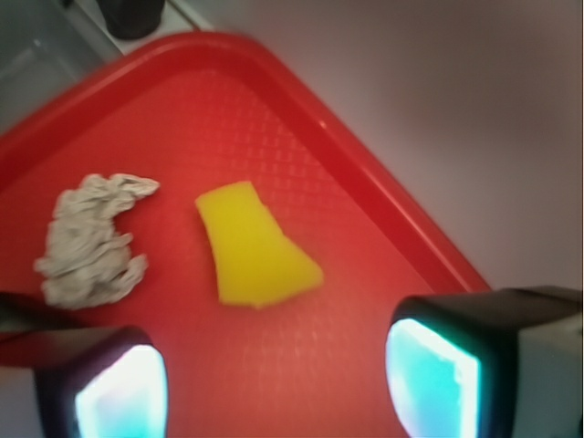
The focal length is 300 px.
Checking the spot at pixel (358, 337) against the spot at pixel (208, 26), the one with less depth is the spot at pixel (358, 337).
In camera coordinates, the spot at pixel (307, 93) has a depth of 18cm.
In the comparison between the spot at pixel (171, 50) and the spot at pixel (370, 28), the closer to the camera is the spot at pixel (370, 28).
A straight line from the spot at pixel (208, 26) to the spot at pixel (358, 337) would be 21cm long.
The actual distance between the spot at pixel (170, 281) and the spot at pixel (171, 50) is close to 13cm.
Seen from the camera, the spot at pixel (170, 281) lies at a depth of 15cm.
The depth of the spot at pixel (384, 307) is 16cm.
